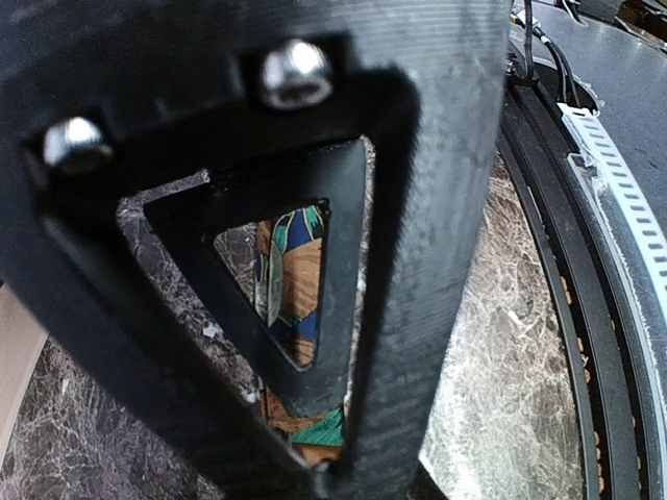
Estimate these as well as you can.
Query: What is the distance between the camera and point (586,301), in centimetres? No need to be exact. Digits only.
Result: 16
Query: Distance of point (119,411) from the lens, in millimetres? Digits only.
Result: 138
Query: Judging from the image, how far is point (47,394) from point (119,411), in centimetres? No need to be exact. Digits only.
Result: 5
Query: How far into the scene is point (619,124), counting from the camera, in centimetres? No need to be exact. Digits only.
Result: 24
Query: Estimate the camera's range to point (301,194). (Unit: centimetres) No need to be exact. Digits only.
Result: 9
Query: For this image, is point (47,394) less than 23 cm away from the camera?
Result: yes
